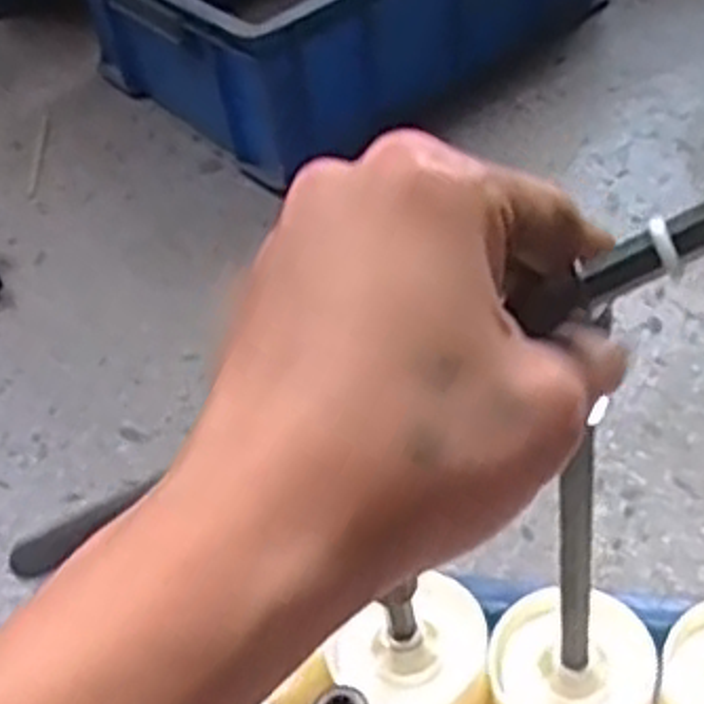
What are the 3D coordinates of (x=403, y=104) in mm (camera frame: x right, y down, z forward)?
(42, -201, 950)

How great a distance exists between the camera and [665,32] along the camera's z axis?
1.025 metres

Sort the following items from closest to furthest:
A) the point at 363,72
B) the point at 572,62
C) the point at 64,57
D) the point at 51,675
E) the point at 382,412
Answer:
1. the point at 51,675
2. the point at 382,412
3. the point at 363,72
4. the point at 572,62
5. the point at 64,57

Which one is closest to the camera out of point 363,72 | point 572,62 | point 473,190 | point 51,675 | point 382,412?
point 51,675

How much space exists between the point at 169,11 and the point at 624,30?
0.412m

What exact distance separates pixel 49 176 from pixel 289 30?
0.276m

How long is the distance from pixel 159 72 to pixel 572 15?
1.212 feet

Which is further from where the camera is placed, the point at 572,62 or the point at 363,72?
the point at 572,62

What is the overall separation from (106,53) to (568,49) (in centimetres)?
41.6

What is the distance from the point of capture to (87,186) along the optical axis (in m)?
0.974

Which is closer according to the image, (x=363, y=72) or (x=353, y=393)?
(x=353, y=393)

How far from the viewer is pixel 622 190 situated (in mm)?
894

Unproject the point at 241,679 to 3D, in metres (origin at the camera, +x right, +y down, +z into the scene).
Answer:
(-0.019, 0.056, 0.205)

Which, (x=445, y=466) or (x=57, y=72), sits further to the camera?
(x=57, y=72)

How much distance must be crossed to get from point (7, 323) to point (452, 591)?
20.18 inches

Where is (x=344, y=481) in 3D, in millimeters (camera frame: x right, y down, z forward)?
(-1, 23, 215)

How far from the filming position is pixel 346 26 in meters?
0.868

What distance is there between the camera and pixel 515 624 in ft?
1.473

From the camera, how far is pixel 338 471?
0.705 ft

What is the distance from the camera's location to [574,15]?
1.042 meters

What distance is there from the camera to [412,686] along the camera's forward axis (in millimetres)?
441

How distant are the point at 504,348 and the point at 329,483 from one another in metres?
0.047

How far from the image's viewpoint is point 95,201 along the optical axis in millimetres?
958
